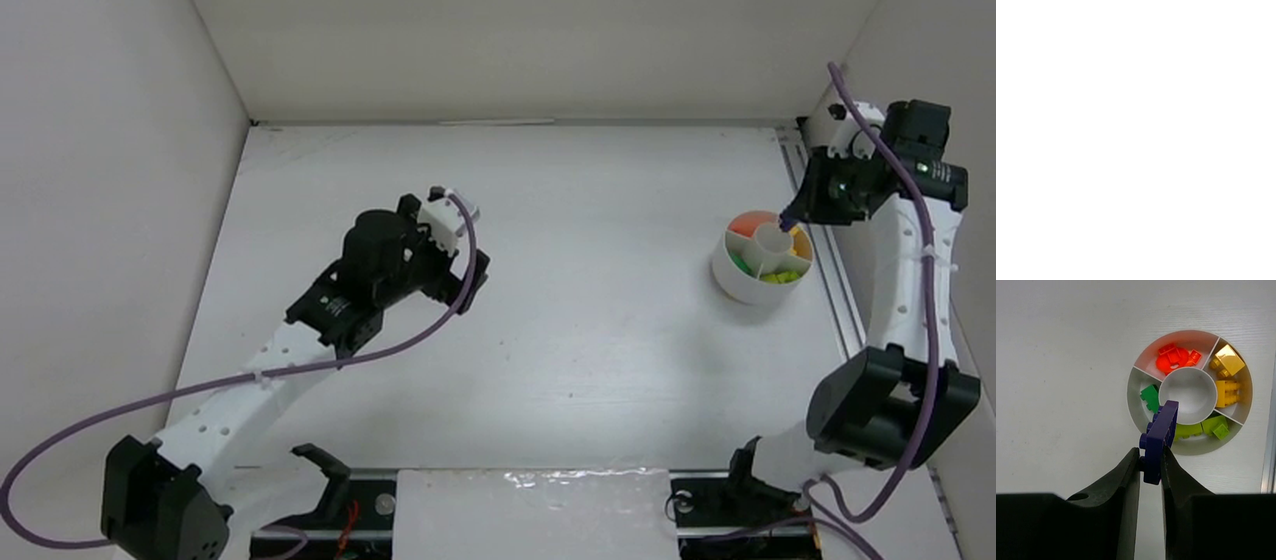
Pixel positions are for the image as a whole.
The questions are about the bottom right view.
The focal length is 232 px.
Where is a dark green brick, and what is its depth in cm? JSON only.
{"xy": [1149, 395], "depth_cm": 30.9}
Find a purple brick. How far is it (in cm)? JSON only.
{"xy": [1159, 433], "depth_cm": 13.7}
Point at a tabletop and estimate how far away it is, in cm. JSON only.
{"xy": [1054, 367], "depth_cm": 38.3}
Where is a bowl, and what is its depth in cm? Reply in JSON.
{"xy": [1200, 450], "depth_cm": 28.8}
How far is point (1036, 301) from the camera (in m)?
0.37
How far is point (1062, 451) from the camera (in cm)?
40.7
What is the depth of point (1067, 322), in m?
0.37
